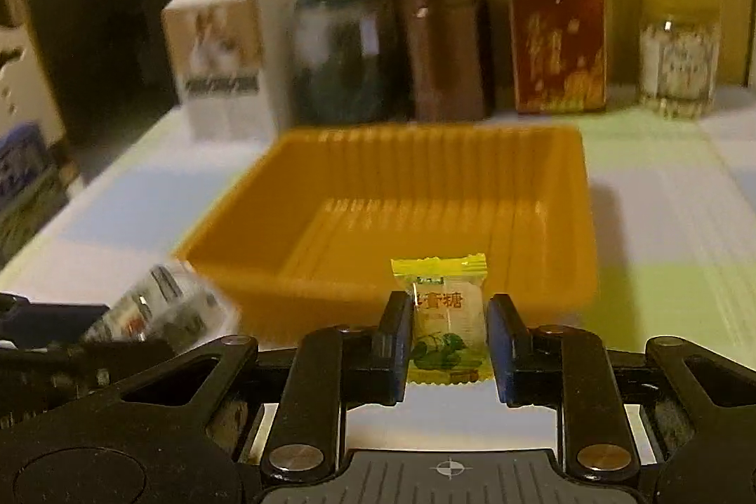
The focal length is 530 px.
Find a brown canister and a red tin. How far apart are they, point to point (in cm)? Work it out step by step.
Brown canister: pixel (444, 39), depth ~ 55.9 cm
Red tin: pixel (558, 43), depth ~ 55.5 cm
Difference across the image ~ 12.4 cm
Depth difference = 55.9 - 55.5 = 0.4 cm
Total distance = sqrt(difference across the image**2 + depth difference**2) = sqrt(12.4**2 + 0.4**2) = 12.4 cm
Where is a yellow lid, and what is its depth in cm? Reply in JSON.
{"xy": [681, 5], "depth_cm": 51.9}
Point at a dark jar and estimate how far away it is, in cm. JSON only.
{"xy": [342, 53], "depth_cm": 56.9}
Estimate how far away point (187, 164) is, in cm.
57.2
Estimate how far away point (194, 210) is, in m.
0.487
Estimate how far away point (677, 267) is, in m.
0.364
